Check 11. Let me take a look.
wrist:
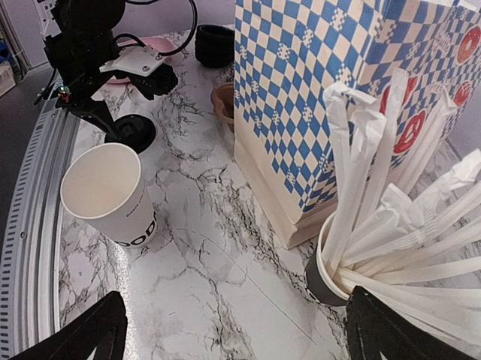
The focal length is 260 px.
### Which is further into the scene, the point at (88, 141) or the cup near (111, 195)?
The point at (88, 141)

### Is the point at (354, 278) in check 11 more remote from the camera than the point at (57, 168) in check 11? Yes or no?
No

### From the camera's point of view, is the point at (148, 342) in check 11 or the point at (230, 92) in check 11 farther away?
The point at (230, 92) in check 11

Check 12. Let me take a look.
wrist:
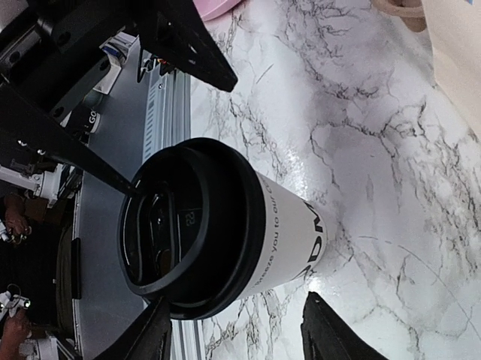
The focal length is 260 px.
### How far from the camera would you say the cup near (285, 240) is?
Approx. 11.6 cm

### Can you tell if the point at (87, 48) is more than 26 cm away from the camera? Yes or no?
No

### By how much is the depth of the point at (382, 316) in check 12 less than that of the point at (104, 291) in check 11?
12.4 cm

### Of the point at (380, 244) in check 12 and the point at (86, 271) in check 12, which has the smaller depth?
The point at (380, 244) in check 12

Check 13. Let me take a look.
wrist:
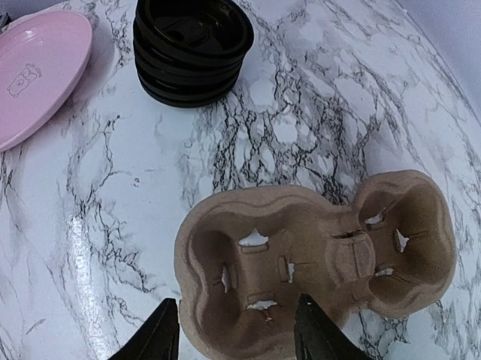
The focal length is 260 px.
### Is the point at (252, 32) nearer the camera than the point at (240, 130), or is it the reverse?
The point at (252, 32)

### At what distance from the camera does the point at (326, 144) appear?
Approx. 21.9 cm

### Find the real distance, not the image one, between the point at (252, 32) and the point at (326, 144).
Approx. 11.4 cm

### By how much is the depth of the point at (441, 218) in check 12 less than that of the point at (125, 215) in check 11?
8.7 cm

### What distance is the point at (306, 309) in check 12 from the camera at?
Approx. 9.0 cm

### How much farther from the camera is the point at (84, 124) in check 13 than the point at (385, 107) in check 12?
3.1 cm

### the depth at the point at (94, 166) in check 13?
Approx. 19.1 cm

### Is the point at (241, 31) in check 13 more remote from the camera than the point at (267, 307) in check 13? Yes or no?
Yes

